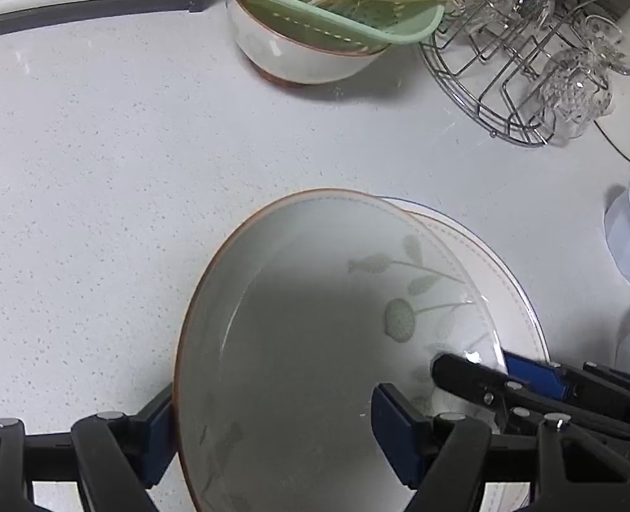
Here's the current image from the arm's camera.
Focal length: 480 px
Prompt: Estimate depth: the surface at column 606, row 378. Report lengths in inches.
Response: 8.6 in

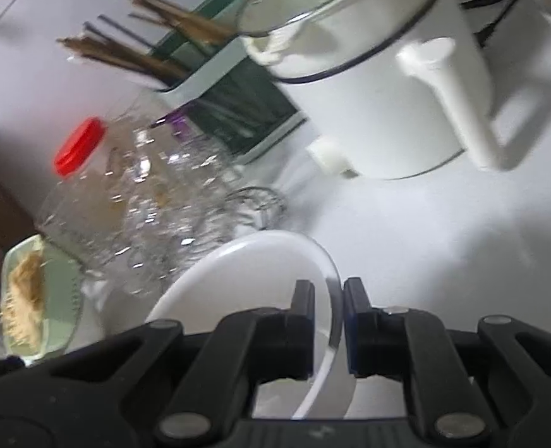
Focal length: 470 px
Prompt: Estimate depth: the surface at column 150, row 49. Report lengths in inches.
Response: 19.5 in

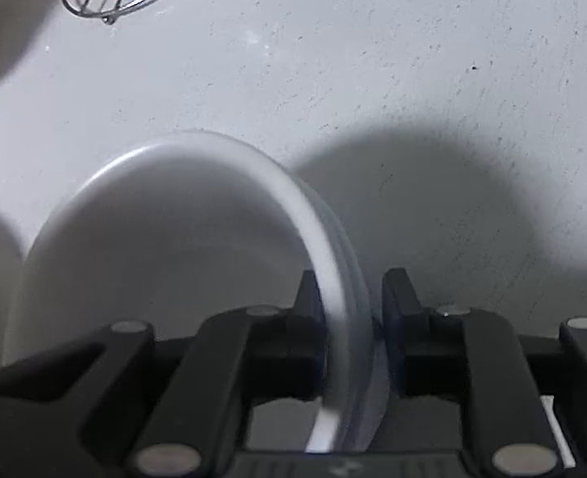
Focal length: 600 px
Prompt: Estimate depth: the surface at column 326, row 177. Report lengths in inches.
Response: 8.5 in

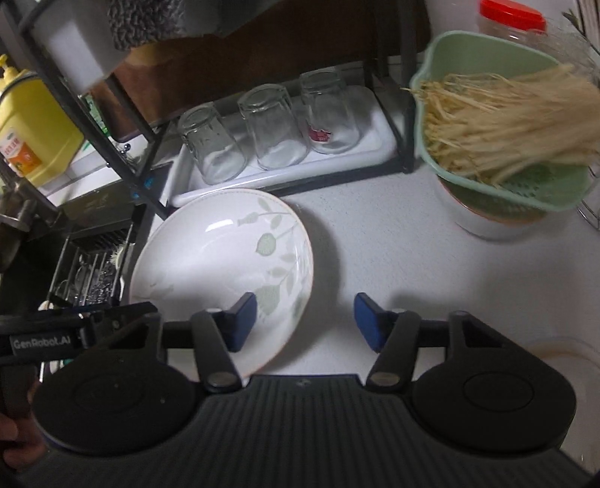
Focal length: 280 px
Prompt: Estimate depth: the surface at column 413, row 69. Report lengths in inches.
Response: 7.0 in

